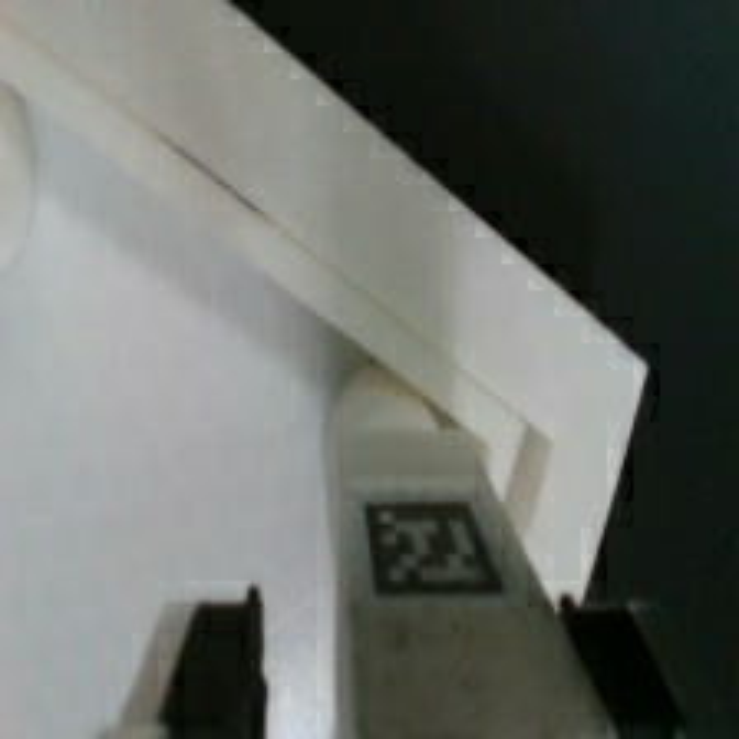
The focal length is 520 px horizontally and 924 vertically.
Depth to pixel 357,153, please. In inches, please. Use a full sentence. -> Pixel 357,153 appears at a camera distance of 4.6 inches.
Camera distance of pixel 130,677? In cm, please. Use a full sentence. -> Along the camera's viewing axis, pixel 130,677 is 14.9 centimeters out.
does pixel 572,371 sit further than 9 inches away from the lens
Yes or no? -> no
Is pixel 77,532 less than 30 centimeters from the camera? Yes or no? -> yes
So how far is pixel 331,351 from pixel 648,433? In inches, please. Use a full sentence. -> distance from pixel 331,351 to pixel 648,433 is roughly 4.1 inches
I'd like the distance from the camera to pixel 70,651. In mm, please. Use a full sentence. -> From where the picture was taken, pixel 70,651 is about 145 millimeters away.
